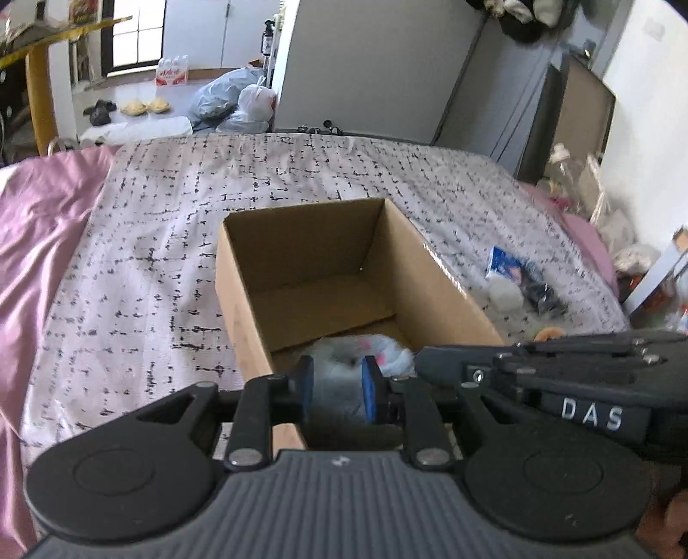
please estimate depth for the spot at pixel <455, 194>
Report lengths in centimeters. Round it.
56 centimeters
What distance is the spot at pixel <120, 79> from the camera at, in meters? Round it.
1.80 meters
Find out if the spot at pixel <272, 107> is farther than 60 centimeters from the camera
yep
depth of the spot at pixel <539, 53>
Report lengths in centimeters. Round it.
89 centimeters
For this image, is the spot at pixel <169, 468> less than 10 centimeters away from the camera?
yep
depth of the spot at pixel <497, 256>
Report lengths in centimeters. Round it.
43 centimeters
